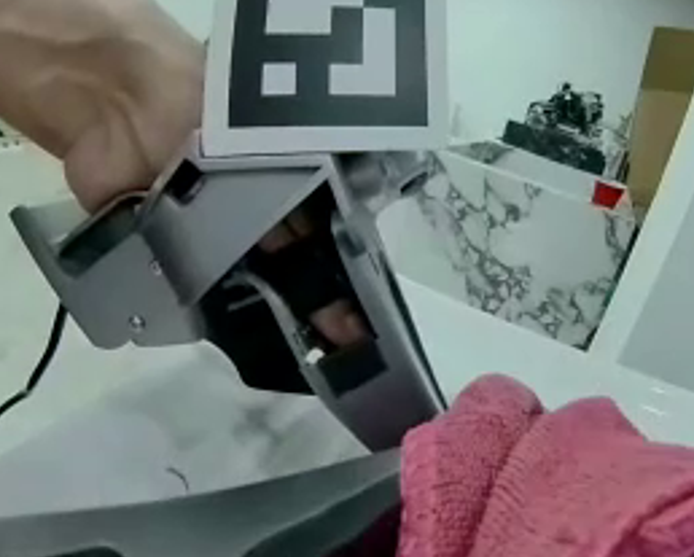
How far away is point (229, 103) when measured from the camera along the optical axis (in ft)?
0.336

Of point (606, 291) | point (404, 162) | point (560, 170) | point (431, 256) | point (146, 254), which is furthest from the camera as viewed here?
point (560, 170)

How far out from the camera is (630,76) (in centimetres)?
275.5

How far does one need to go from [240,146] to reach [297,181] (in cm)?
1.7

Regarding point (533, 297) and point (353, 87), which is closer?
point (353, 87)

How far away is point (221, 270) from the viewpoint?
117 mm

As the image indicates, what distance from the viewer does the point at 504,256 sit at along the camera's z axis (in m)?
0.790

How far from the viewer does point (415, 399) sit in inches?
5.37

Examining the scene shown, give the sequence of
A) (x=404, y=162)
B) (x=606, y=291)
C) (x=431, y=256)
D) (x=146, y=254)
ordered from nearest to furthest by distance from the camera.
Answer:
(x=146, y=254)
(x=404, y=162)
(x=606, y=291)
(x=431, y=256)

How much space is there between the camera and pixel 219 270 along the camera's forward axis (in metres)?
0.117

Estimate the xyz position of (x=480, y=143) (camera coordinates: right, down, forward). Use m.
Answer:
(0.355, -0.378, 1.050)

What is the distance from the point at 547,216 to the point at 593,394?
0.559 m

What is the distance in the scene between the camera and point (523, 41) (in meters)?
3.242

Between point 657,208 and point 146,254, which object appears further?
point 657,208

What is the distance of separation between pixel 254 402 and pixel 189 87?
0.172 m

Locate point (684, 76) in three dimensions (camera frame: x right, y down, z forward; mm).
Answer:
(1100, -702, 949)

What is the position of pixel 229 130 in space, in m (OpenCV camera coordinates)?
(-0.031, -0.036, 0.103)

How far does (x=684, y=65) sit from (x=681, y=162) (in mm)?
1055

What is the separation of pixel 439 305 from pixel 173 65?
0.227 m

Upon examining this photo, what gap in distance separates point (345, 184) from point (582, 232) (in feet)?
2.297

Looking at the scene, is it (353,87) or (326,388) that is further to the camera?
(326,388)

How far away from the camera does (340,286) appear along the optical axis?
0.431 ft

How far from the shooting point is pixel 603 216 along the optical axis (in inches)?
24.57
